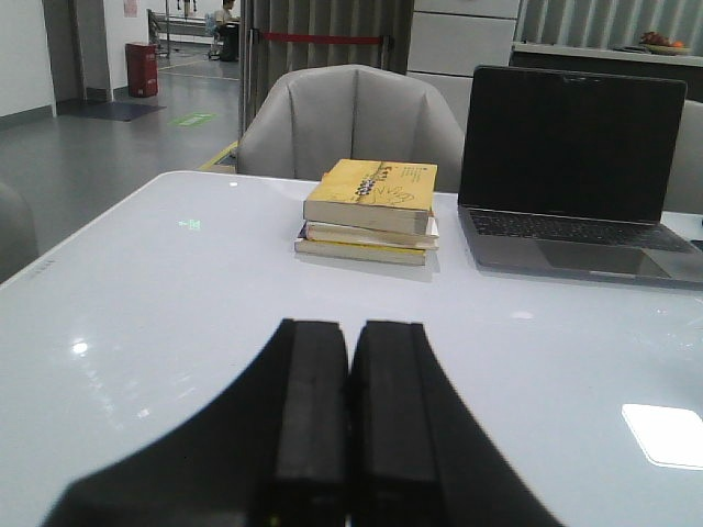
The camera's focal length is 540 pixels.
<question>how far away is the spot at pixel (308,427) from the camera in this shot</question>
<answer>8.0 centimeters.</answer>
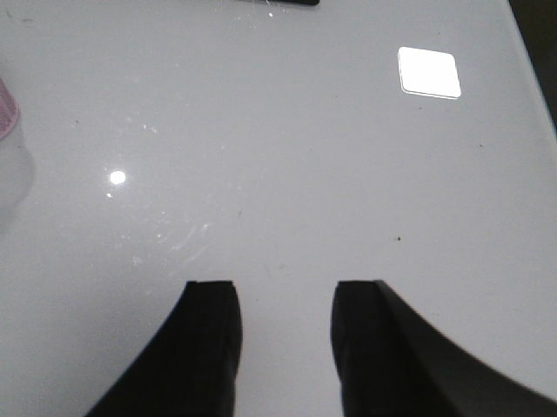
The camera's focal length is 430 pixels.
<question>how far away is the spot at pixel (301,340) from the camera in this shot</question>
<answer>34.3 centimeters.</answer>
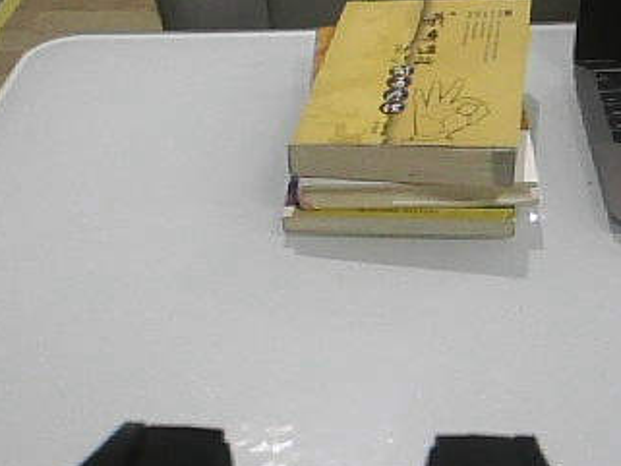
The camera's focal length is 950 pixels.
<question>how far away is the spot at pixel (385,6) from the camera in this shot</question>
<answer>74.9 centimeters.</answer>
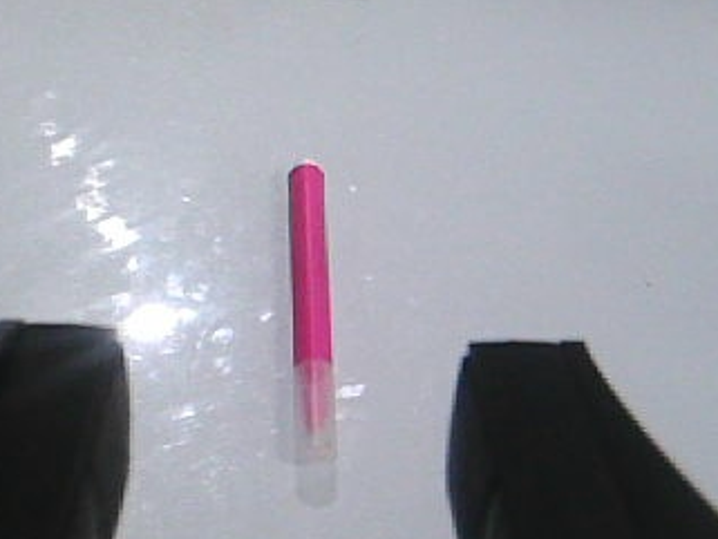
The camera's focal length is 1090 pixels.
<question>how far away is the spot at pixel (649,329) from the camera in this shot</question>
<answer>45.8 centimeters.</answer>
